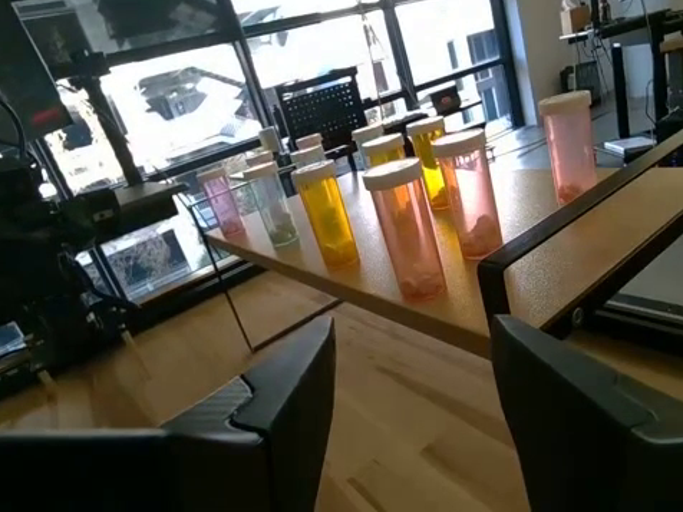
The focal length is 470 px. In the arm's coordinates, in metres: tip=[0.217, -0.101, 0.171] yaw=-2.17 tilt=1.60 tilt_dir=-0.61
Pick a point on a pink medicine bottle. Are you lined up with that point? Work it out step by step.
Pink medicine bottle: at (391, 179)
Where the gripper would land, going straight down: below the image
Offset right in the image ~ 0.001 m
Offset up in the image ~ 0.098 m
Image right, in the arm's axes = (cos(yaw), sin(yaw)) = (cos(-2.17), sin(-2.17)) = (-0.564, -0.826)
Image up, in the arm's axes = (-sin(yaw), cos(yaw)) = (0.826, -0.564)
Move = offset right * image right + offset up * image up = 0.001 * (-0.564, -0.826) + 0.098 * (0.826, -0.564) = (0.080, -0.056) m
Goal = tip + move = (0.217, -0.101) + (0.080, -0.056) = (0.297, -0.157) m
Length of the move = sqrt(0.080**2 + (-0.056)**2) = 0.098 m
Lined up (within 0.02 m)? 0.098 >= 0.02, so no
